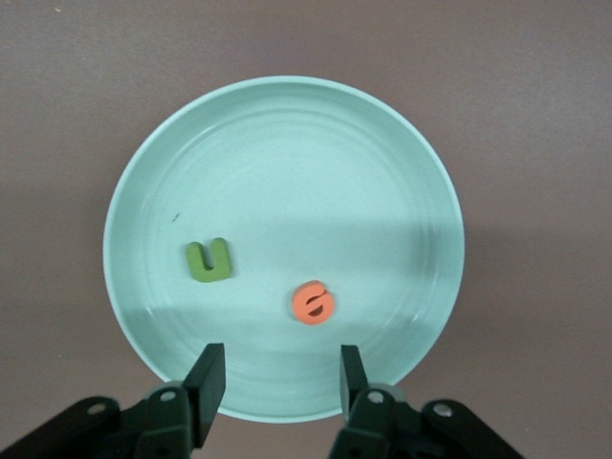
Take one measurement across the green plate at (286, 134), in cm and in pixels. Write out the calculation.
True span: about 19.6 cm
Edges: (123, 332), (442, 164)
Apparent span = sqrt((442 - 123)^2 + (332 - 164)^2) = 361 px
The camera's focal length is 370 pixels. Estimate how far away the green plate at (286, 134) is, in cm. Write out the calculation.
Depth = focal length * true span / apparent span = 370 * 19.6 / 361 = 20.1 cm
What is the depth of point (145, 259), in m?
0.211
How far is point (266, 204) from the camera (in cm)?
21.6
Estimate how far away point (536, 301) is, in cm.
25.0
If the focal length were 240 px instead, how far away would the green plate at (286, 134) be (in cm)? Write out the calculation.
Depth = focal length * true span / apparent span = 240 * 19.6 / 361 = 13.0 cm
